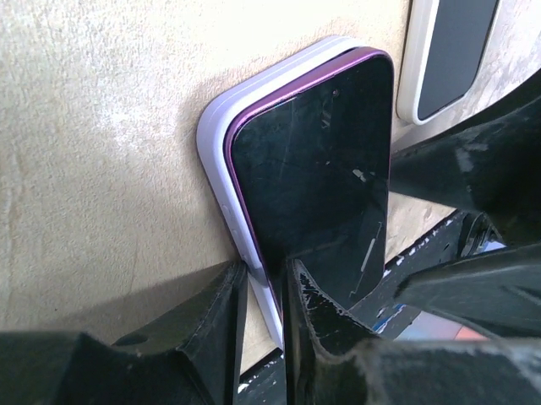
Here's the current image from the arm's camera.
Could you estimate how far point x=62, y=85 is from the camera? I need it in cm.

Approximately 8.3cm

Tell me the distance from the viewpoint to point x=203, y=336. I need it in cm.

Approximately 7.4cm

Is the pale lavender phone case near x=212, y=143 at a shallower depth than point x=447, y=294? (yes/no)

Yes

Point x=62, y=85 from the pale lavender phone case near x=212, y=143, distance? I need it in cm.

Approximately 3.8cm

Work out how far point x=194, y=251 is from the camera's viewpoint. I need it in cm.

Approximately 13.2cm

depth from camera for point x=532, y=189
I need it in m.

Approximately 0.180m

